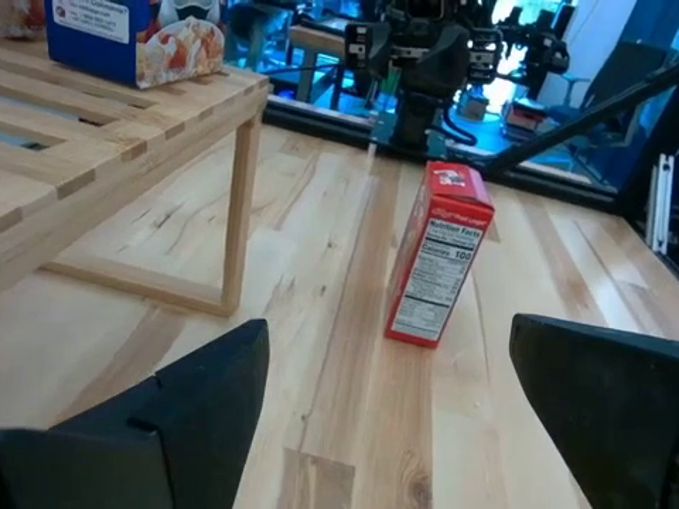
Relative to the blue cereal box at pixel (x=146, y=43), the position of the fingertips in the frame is lower.
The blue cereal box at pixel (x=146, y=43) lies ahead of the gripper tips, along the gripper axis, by 104 mm.
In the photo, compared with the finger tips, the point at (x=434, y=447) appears lower.
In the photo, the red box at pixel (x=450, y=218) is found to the right of the gripper.
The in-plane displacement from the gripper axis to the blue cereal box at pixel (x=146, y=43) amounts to 91 mm to the left and 74 mm up.
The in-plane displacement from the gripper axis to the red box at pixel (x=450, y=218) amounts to 58 mm to the right and 23 mm down.
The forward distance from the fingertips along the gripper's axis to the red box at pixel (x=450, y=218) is 196 mm.
